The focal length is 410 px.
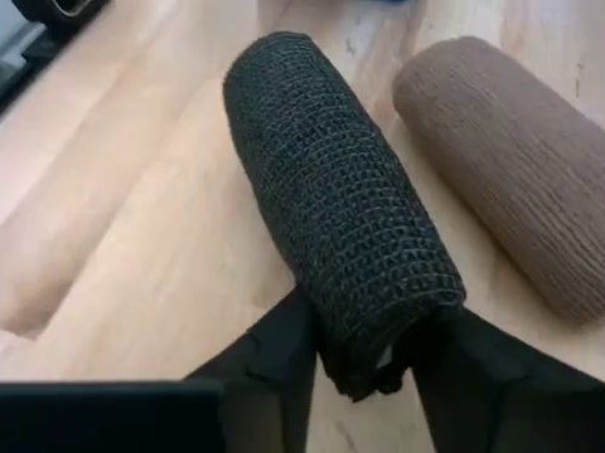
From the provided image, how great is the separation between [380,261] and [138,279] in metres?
0.095

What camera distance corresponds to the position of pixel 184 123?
7.18 inches

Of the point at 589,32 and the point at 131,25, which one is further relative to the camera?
the point at 131,25

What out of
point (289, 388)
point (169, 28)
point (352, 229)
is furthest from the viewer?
point (169, 28)

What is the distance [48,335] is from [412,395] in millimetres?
118

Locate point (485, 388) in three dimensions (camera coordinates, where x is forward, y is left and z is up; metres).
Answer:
(0.062, -0.028, -0.025)

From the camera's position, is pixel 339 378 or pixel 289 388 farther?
pixel 339 378

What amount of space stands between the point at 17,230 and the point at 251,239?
0.095 meters

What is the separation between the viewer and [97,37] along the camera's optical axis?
229 millimetres

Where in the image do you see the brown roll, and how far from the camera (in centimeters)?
[546, 213], 10.8 centimeters

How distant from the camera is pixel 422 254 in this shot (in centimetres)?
8.3

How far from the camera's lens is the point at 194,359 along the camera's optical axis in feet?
0.414

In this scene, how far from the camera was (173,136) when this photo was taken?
0.179 metres

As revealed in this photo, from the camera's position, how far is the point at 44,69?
218 millimetres

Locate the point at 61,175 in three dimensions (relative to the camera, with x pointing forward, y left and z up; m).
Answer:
(0.176, 0.102, 0.022)

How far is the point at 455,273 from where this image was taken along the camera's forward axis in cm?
8.5

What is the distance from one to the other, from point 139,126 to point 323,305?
0.455ft

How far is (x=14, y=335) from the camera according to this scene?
0.457ft
